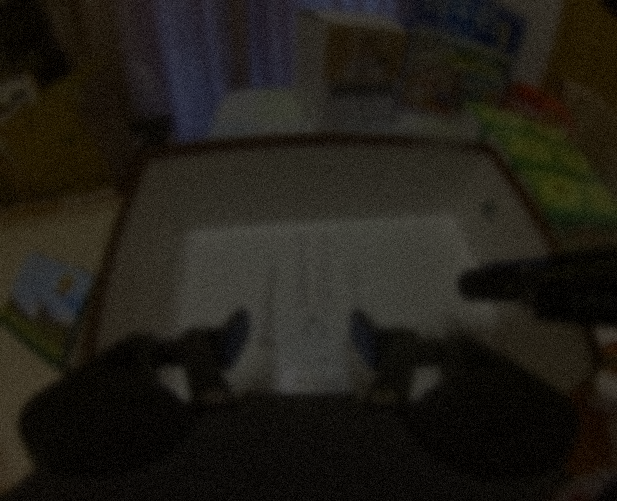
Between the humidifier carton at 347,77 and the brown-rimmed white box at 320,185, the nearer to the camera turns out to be the brown-rimmed white box.
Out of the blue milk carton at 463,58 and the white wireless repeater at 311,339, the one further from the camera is the blue milk carton.
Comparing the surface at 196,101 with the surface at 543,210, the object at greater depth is the surface at 196,101.
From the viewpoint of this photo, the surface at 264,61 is one hundred fifteen centimetres away.
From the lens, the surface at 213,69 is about one hundred eighteen centimetres away.
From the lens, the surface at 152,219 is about twenty-three centimetres away.
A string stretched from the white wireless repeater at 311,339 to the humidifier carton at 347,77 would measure thirty-five centimetres.
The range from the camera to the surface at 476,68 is thirty-eight centimetres.
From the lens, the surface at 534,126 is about thirty-four centimetres away.
